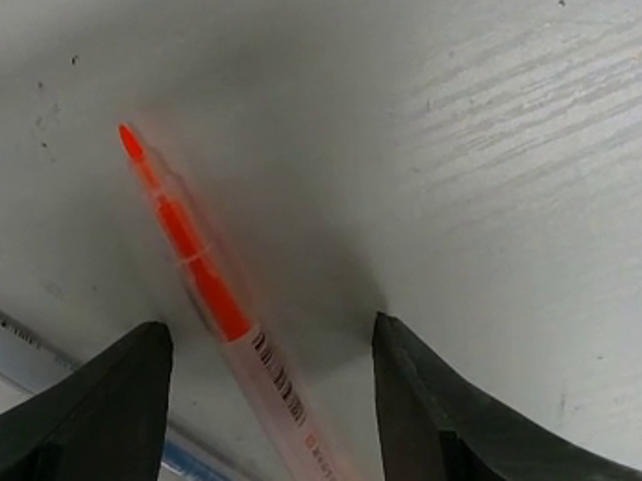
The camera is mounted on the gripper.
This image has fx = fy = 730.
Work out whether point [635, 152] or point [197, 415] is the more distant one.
Point [197, 415]
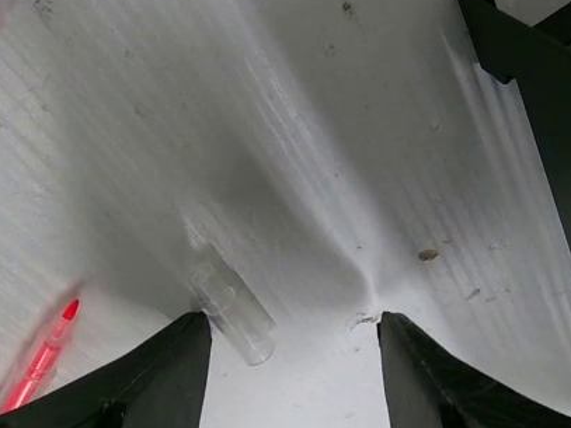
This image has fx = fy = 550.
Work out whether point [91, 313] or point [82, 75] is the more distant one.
Point [91, 313]
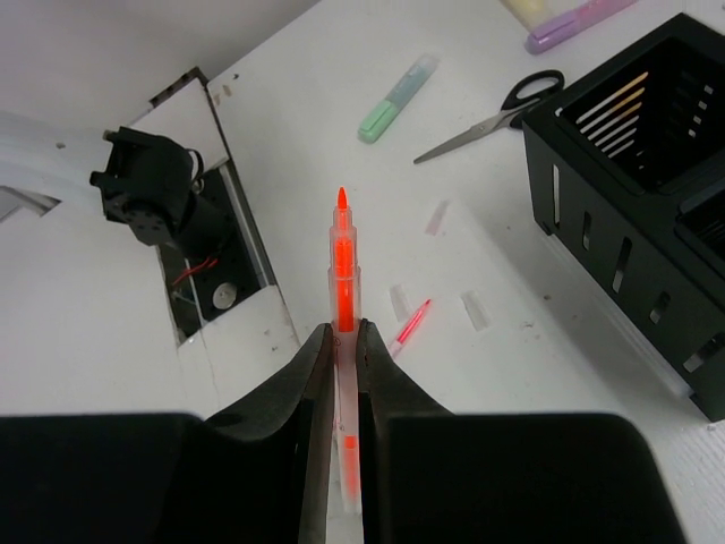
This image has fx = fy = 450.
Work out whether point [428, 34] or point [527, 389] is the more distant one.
Point [428, 34]
